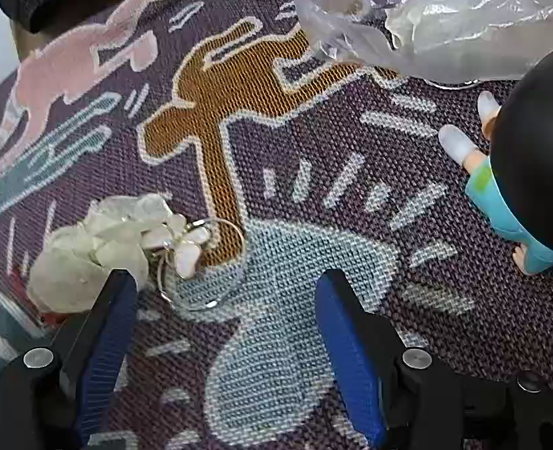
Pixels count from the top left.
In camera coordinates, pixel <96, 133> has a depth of 29 cm.
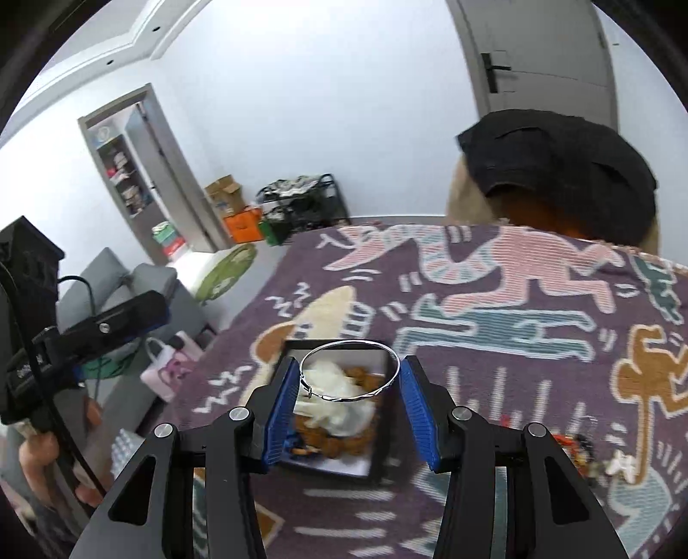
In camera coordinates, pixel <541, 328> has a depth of 23 cm.
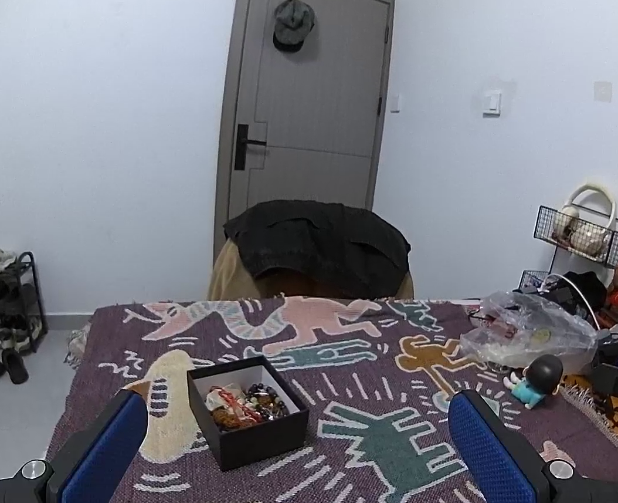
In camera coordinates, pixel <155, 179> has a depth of 166 cm.
